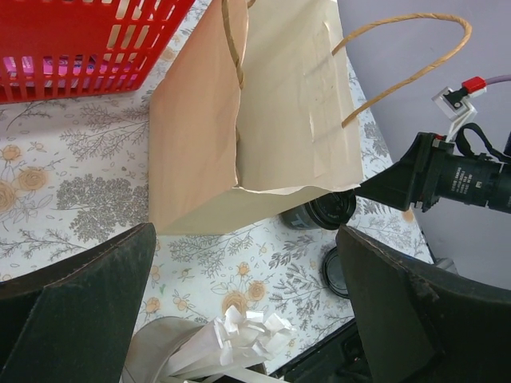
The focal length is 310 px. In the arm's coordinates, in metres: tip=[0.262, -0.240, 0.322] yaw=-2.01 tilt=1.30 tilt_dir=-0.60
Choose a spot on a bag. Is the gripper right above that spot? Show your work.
Bag: pixel (255, 112)
Where the gripper would land: (128, 283)
Gap right in the image: about 0.106 m
Gap up in the image: about 0.213 m
Image right, in the arm's axes = (cos(yaw), sin(yaw)) = (cos(-2.01), sin(-2.01)) = (-0.425, -0.905)
Image up, in the arm's axes = (-sin(yaw), cos(yaw)) = (0.905, -0.425)
Move = gap right * image right + gap up * image up = 0.106 * (-0.425, -0.905) + 0.213 * (0.905, -0.425) = (0.148, -0.186) m
Goal = tip + move = (0.262, -0.240) + (0.148, -0.186) = (0.410, -0.426) m
Distance to move = sqrt(0.148^2 + (-0.186)^2) = 0.238 m
Lined up (within 0.02 m)? 0.238 >= 0.02, so no
